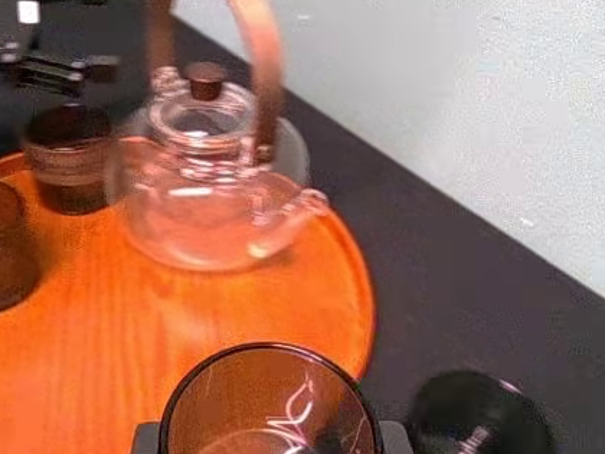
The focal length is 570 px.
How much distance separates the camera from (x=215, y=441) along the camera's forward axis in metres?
0.19

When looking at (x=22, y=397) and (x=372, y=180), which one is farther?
(x=372, y=180)

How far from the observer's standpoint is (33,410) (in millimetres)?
292

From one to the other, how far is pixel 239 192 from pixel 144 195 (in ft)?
0.21

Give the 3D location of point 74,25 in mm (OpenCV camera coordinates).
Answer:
(-293, -259, 721)

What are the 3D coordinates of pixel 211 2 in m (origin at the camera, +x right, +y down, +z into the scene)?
(-0.117, -0.283, 0.730)

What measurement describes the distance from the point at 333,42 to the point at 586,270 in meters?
0.31

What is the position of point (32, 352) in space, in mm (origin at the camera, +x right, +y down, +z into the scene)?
(-162, 75, 322)

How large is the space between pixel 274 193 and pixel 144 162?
8.8 centimetres

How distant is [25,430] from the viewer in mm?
282

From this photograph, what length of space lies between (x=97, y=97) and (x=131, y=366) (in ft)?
1.15

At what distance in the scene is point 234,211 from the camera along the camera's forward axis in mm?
356

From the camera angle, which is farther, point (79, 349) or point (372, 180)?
point (372, 180)

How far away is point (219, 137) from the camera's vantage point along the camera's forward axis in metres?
0.35

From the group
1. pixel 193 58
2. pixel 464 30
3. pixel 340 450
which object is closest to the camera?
pixel 340 450

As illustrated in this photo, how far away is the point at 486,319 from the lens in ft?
1.30

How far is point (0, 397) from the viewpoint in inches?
11.64

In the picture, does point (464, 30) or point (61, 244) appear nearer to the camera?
point (61, 244)

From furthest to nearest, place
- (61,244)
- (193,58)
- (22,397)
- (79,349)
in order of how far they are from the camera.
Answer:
(193,58)
(61,244)
(79,349)
(22,397)

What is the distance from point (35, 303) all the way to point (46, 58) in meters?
0.16

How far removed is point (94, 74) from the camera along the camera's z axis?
386 millimetres

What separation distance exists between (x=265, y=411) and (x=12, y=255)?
0.21 m

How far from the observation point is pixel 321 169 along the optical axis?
51.8cm
